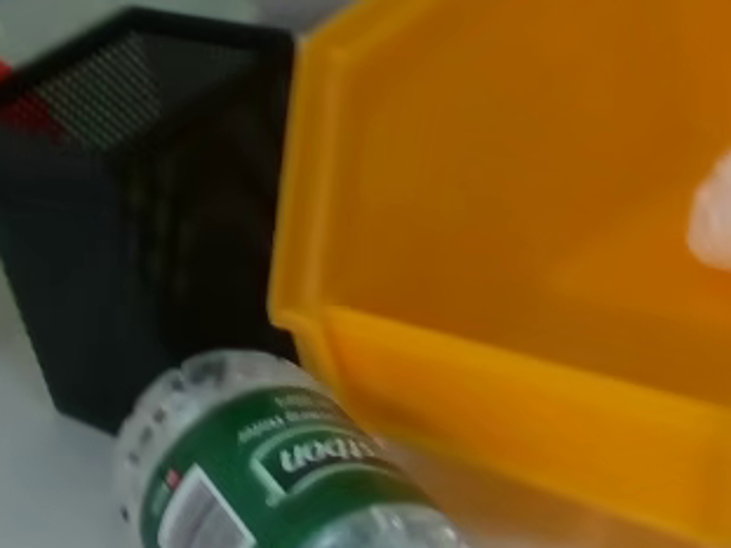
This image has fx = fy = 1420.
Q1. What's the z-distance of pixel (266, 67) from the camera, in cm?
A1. That's 38.4 centimetres.

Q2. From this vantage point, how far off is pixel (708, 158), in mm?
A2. I'd say 483 millimetres.

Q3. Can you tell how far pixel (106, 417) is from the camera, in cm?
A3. 42.9 centimetres, roughly.

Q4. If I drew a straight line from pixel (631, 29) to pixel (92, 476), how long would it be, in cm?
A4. Close to 21.7 centimetres.

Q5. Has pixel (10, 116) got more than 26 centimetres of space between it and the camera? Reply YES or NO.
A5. YES

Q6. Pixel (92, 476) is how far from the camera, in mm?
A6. Estimated at 419 millimetres.

